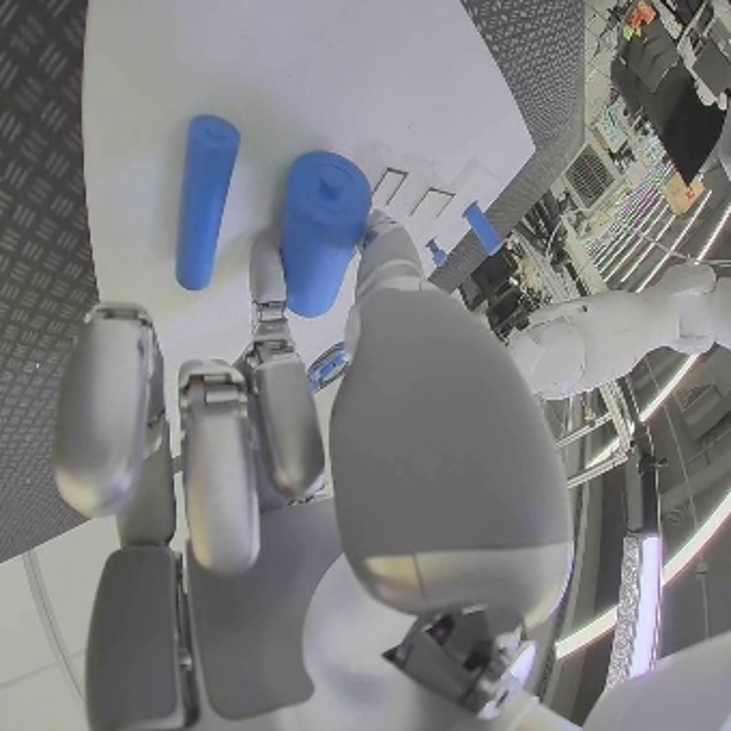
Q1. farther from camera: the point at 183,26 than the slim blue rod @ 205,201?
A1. No

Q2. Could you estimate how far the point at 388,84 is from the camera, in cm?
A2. Roughly 9.1 centimeters.

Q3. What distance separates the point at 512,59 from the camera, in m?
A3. Close to 0.120 meters.

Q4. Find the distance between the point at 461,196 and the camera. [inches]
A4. Roughly 8.8 inches from the viewpoint.

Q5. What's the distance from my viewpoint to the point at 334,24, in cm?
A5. 6.1 centimeters, roughly.

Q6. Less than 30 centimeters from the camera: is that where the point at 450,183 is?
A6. Yes

